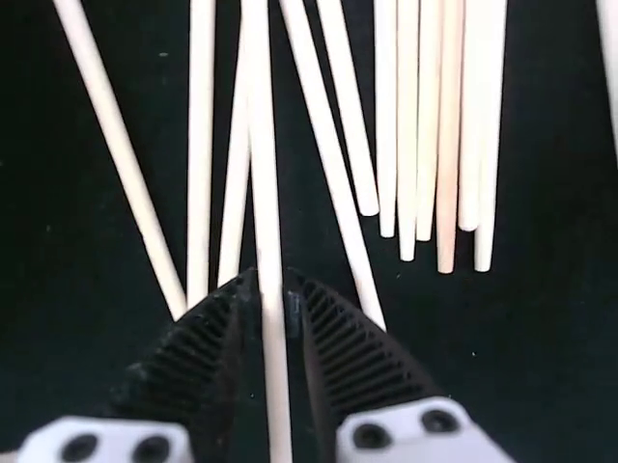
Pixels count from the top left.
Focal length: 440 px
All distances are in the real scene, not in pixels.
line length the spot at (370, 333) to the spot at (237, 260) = 5 cm
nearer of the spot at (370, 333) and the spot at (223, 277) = The spot at (370, 333)
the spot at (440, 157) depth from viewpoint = 13 cm
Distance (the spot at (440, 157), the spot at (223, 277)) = 7 cm
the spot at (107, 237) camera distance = 13 cm
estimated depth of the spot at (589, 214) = 14 cm
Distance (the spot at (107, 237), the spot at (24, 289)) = 3 cm
